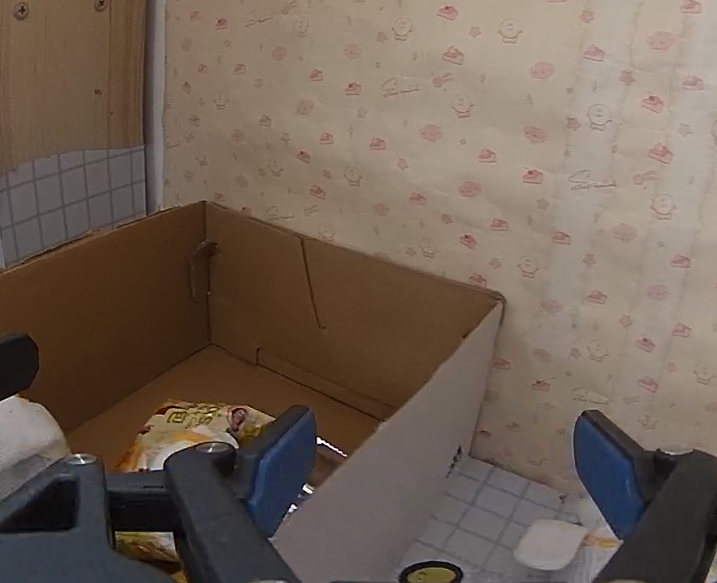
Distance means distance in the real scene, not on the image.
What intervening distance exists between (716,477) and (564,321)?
9.33 inches

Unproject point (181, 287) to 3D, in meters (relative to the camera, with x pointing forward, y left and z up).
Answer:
(0.422, 0.126, 0.003)

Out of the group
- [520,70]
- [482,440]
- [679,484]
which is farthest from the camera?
[482,440]

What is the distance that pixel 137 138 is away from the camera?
0.426 metres

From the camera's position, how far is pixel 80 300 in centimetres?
34.3

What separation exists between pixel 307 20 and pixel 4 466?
0.918 feet

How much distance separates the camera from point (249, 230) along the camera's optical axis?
39.6 cm

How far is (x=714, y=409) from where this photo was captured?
0.276 meters

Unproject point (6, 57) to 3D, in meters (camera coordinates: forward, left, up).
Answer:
(0.312, 0.224, 0.140)

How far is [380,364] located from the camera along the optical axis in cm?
37.6

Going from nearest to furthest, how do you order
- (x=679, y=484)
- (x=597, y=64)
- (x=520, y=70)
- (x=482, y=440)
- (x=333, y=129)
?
(x=679, y=484) < (x=597, y=64) < (x=520, y=70) < (x=333, y=129) < (x=482, y=440)

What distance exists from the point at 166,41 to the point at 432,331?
272mm

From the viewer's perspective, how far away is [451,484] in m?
0.354

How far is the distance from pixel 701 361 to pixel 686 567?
253 mm

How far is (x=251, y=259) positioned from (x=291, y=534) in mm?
252

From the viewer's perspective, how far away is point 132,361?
39.7 centimetres

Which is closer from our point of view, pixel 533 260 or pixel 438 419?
pixel 438 419

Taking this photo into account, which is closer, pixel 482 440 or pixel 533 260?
pixel 533 260

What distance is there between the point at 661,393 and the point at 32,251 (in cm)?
40.2

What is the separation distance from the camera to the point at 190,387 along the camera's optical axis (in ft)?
1.372

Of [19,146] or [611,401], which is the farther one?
[19,146]

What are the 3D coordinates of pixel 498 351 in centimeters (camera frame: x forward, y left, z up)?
(34.1, -8.0, -3.5)

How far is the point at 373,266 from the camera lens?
0.354 metres
